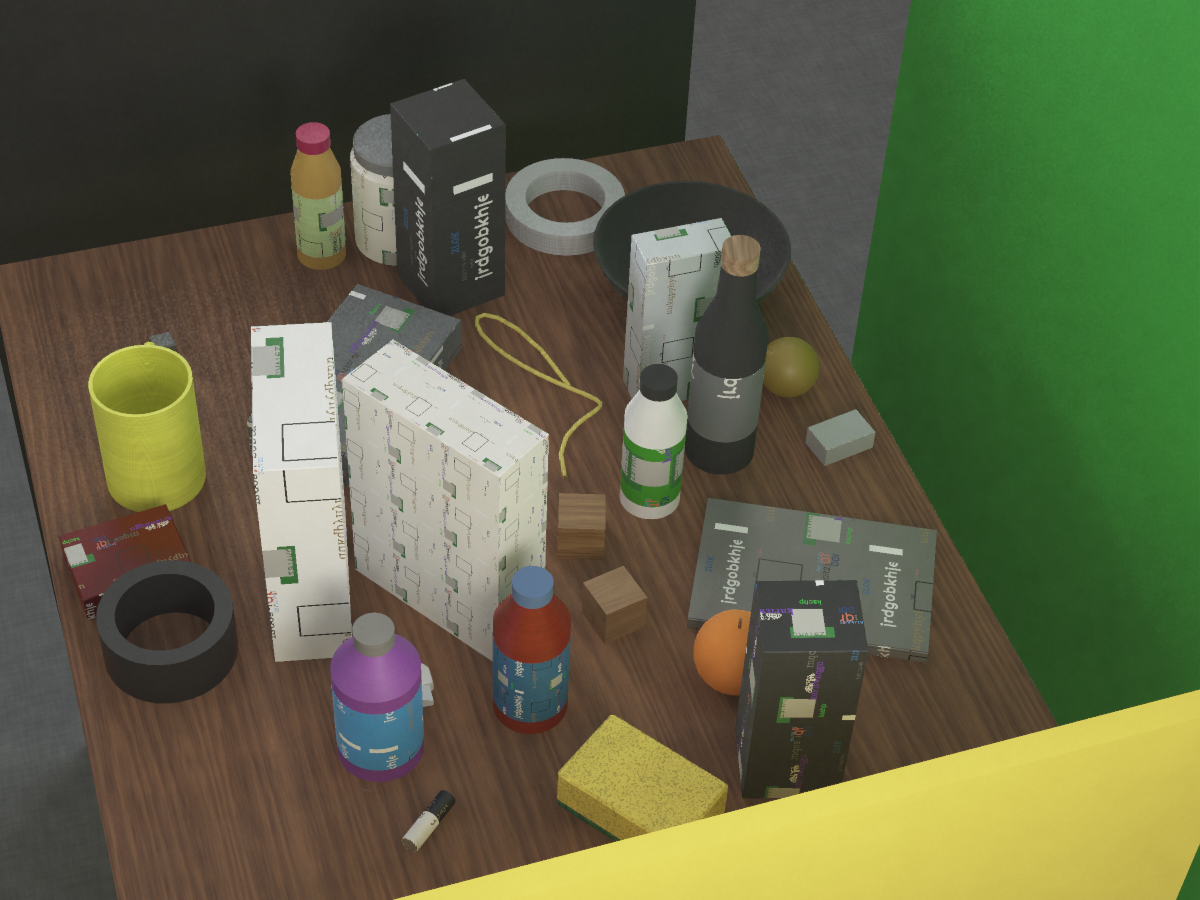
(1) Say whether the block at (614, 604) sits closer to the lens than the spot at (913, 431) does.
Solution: Yes.
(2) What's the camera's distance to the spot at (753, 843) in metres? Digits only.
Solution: 1.34
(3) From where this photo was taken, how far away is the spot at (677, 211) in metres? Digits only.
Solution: 2.05
